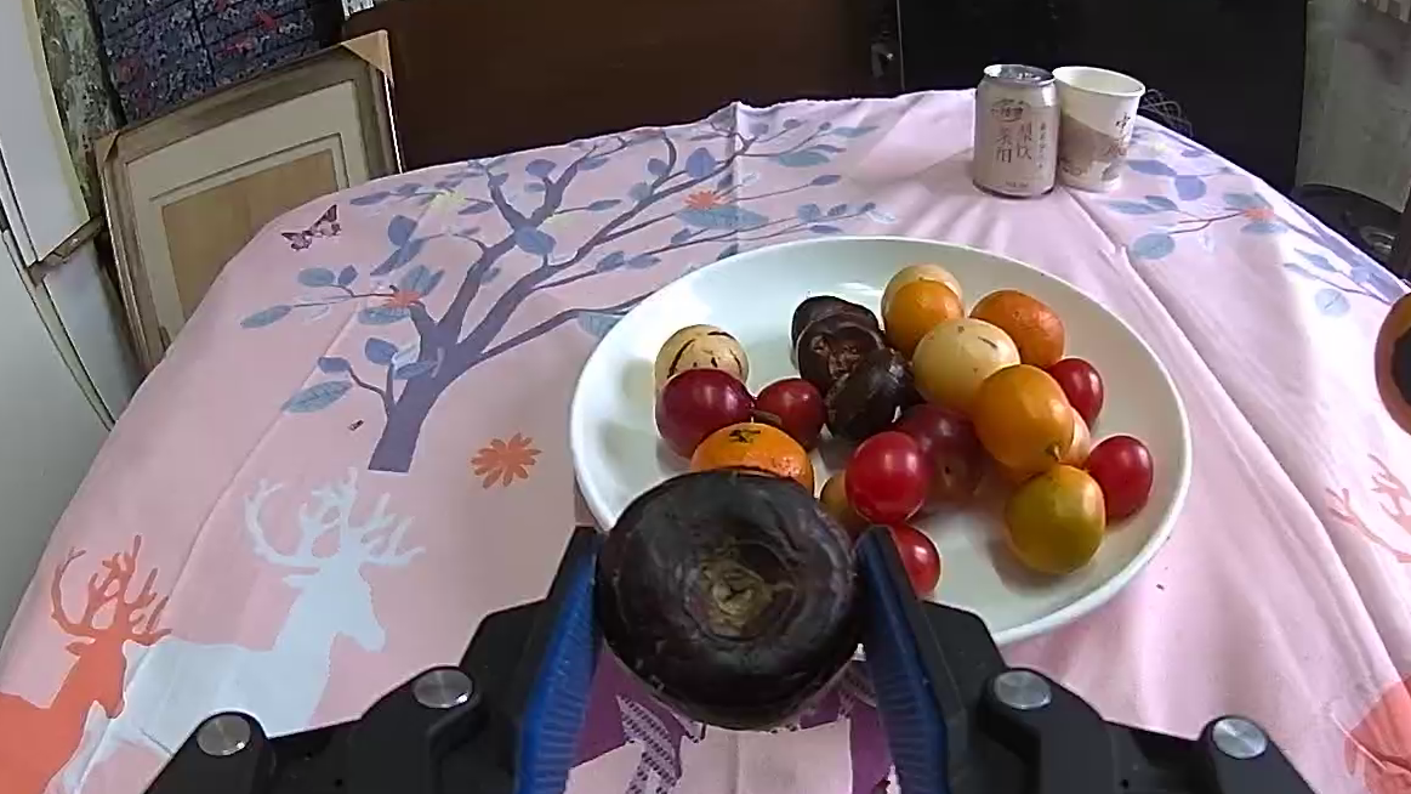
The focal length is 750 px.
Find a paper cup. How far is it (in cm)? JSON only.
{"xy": [1093, 100], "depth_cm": 47.4}
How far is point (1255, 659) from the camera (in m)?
0.20
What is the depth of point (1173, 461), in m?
0.25
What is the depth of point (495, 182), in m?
0.61
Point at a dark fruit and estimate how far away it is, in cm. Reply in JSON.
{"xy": [723, 603], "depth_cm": 10.6}
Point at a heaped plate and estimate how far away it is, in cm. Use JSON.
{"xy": [750, 291], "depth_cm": 38.7}
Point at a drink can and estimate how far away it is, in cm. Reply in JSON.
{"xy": [1013, 159], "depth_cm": 50.3}
